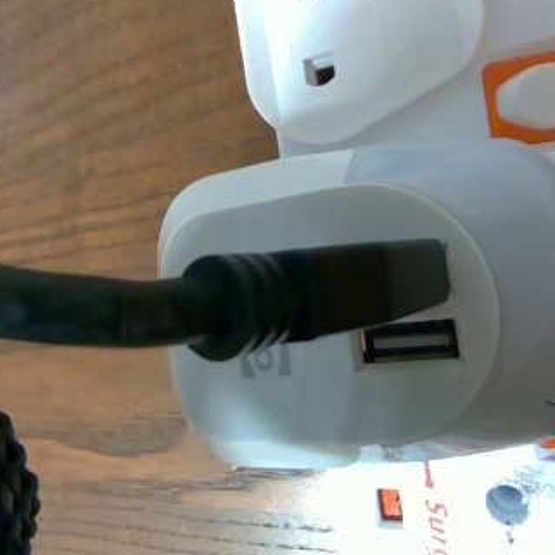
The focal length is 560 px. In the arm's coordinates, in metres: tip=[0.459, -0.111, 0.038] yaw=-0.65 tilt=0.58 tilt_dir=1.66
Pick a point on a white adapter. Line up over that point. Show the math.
White adapter: pixel (421, 384)
Spot straight below the gripper: (285, 461)
Gap right in the image ≈ 0.024 m
Gap up in the image ≈ 0.017 m
Image right, in the arm's axes = (cos(yaw), sin(yaw)) = (cos(-0.65), sin(-0.65)) = (0.796, -0.605)
Image up, in the arm's axes = (-sin(yaw), cos(yaw)) = (0.605, 0.796)
Move = gap right * image right + gap up * image up = 0.024 * (0.796, -0.605) + 0.017 * (0.605, 0.796) = (0.029, -0.001) m
Goal = tip + move = (0.459, -0.111) + (0.029, -0.001) = (0.488, -0.112) m
Distance to move = sqrt(0.029^2 + (-0.001)^2) = 0.029 m
Lined up already (within 0.02 m)? 0.029 >= 0.02, so no
